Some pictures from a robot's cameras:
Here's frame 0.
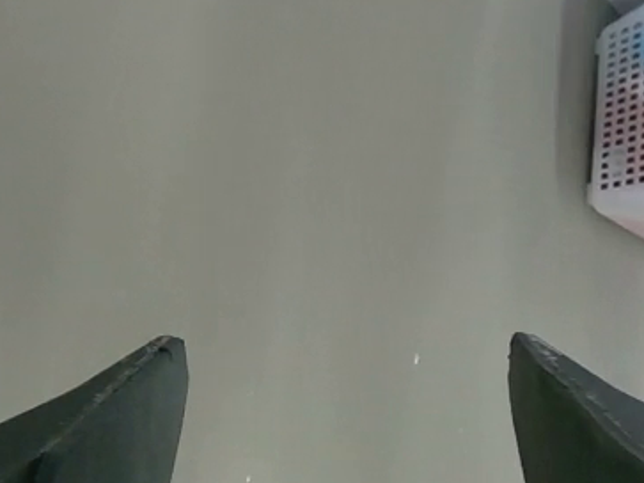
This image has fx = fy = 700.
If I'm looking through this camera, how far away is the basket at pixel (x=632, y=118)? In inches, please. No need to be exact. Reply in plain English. 25 inches from the camera.
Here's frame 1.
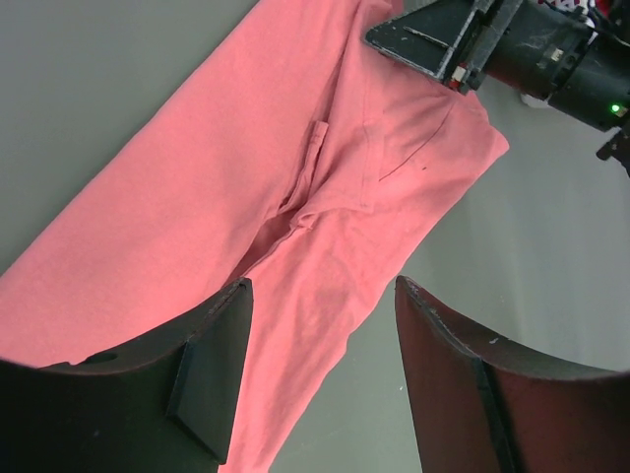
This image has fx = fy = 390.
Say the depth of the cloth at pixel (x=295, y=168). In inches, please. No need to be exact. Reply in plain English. Somewhere near 13 inches.
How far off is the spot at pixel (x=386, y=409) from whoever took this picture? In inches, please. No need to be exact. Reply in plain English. Approximately 15 inches.
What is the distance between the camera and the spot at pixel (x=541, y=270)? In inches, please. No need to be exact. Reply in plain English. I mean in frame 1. Maybe 19 inches.
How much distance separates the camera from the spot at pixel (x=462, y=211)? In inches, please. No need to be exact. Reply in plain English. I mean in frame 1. Depth: 16 inches.
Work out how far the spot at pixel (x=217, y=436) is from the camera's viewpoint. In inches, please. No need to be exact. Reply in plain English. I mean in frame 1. 4 inches, roughly.
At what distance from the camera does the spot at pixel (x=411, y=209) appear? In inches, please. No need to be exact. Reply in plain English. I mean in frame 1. It's 15 inches away.
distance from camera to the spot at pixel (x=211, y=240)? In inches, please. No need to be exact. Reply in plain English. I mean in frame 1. I'd say 11 inches.
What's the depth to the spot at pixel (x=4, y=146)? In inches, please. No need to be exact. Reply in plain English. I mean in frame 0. It's about 11 inches away.
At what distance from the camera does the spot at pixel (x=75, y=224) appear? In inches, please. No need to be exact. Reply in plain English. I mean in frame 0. That's 12 inches.
